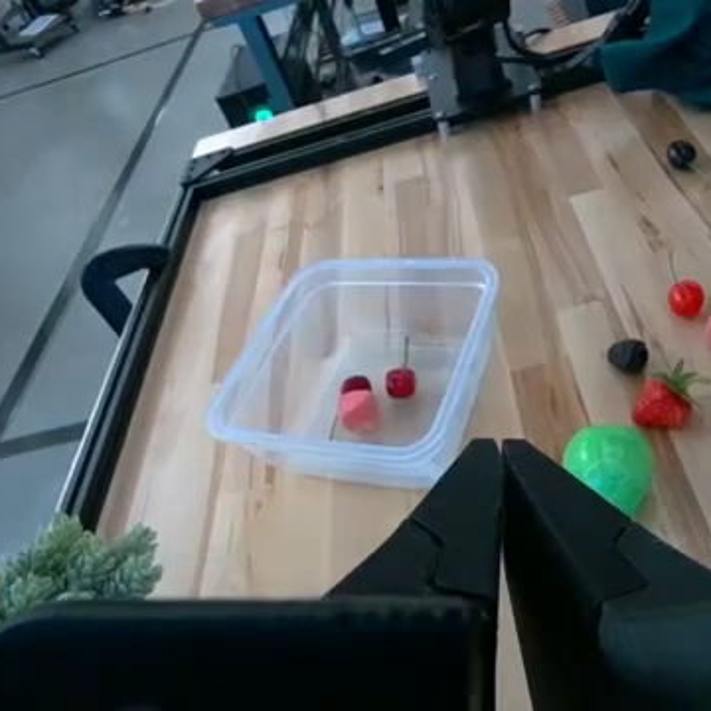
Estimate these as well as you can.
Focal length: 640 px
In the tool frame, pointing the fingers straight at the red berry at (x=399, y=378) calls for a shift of 1.9 in left and 4.5 in down.
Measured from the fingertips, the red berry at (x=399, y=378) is 14.1 in away.
